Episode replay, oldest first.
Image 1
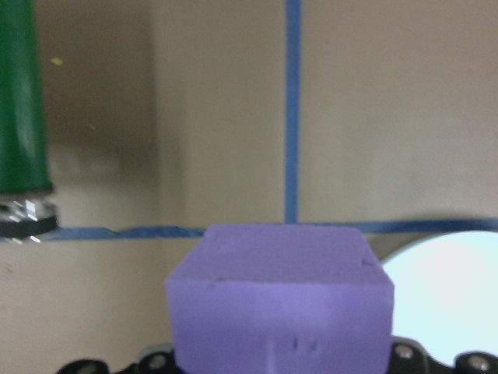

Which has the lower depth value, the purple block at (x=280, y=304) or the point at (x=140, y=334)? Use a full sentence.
Of the purple block at (x=280, y=304) and the point at (x=140, y=334), the shallower in depth is the purple block at (x=280, y=304).

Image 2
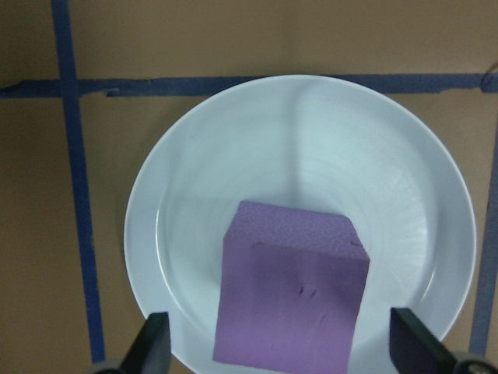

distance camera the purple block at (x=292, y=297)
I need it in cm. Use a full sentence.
Relative to the camera, the purple block at (x=292, y=297) sits at a depth of 15.4 cm.

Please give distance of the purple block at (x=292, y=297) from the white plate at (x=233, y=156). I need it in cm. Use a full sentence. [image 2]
A straight line from the purple block at (x=292, y=297) to the white plate at (x=233, y=156) would be 8.7 cm long.

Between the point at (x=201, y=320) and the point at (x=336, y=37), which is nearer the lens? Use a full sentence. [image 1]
Of the point at (x=336, y=37) and the point at (x=201, y=320), the lower depth value goes to the point at (x=201, y=320).

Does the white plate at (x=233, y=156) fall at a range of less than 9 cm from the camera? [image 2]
no

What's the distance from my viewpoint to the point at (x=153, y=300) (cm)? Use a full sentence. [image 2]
The range from the camera to the point at (x=153, y=300) is 21.4 cm.

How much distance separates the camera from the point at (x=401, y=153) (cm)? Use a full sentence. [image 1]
Measured from the camera, the point at (x=401, y=153) is 23.9 cm away.

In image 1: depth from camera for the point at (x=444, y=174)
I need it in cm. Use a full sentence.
The distance from the camera to the point at (x=444, y=174) comes out to 24.2 cm.

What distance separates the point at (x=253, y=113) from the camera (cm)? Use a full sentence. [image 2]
The scene depth at the point at (x=253, y=113) is 19.6 cm.

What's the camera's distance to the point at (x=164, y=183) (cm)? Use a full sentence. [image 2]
The z-distance from the camera to the point at (x=164, y=183) is 20.4 cm.

